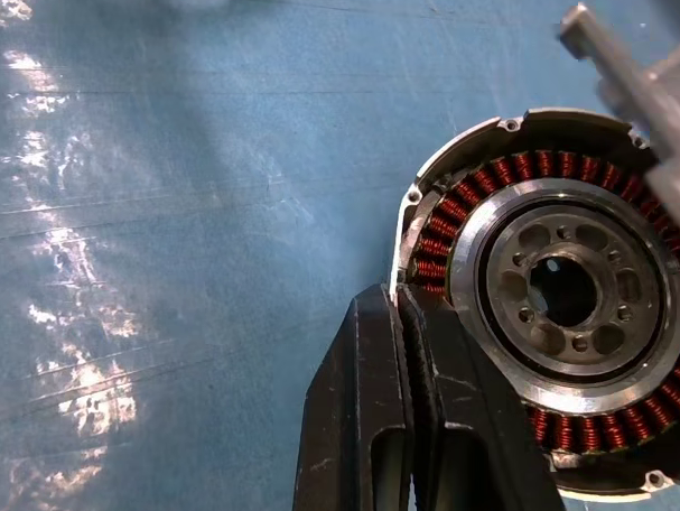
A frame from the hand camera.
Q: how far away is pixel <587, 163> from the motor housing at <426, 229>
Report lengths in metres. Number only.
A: 0.05
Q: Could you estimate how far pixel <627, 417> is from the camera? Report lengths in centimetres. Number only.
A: 10
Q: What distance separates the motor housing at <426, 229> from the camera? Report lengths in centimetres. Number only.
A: 12
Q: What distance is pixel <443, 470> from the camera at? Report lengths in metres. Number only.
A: 0.06
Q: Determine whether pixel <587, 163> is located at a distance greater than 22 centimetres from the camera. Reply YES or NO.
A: NO.
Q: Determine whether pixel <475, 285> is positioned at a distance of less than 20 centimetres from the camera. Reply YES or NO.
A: YES.
